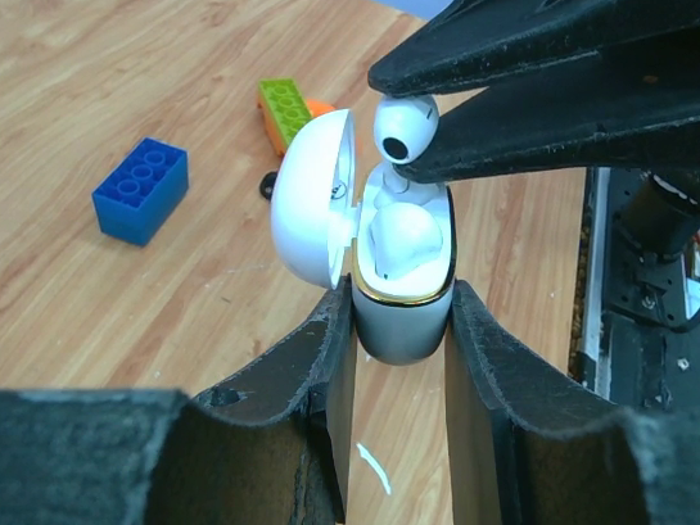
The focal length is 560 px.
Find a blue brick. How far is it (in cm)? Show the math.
Position in the image: (140, 193)
Opposite edges: (107, 234), (175, 147)
Span in the image = √((175 − 107)² + (234 − 147)²) = 110 px
Physical span ≈ 7.5 cm
Depth = focal length × physical span ÷ span in the image = 560 × 7.5 ÷ 110 = 38.2 cm
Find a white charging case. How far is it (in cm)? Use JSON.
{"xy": [321, 220], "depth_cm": 10.6}
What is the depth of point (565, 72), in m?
0.131
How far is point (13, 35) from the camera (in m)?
0.497
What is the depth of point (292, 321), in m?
0.374
